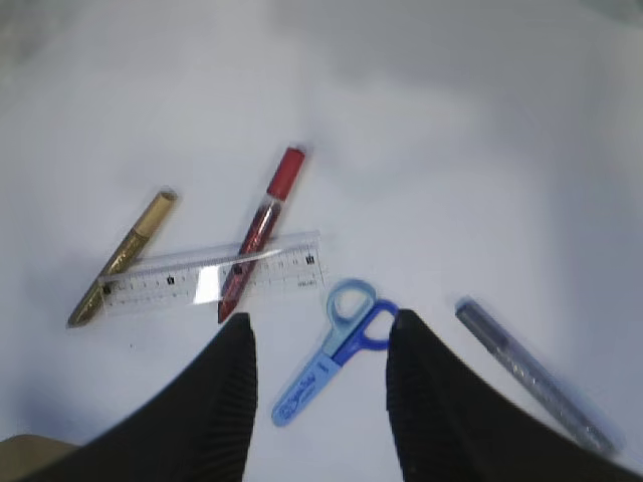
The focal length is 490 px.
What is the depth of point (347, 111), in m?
0.303
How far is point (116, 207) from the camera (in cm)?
35.3
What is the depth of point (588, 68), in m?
0.269
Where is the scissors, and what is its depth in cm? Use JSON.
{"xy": [347, 338], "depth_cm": 32.4}
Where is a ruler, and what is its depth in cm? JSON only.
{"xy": [184, 278], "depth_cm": 33.4}
